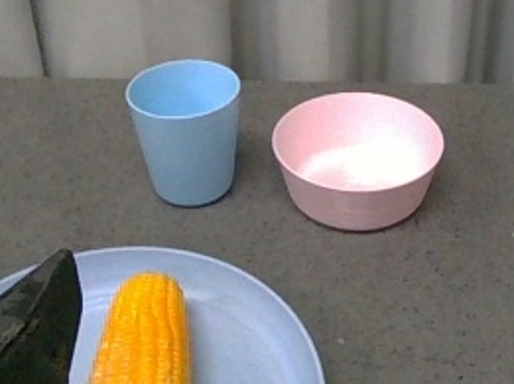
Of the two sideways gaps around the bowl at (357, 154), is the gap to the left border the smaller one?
no
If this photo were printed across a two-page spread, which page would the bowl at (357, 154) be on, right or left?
right
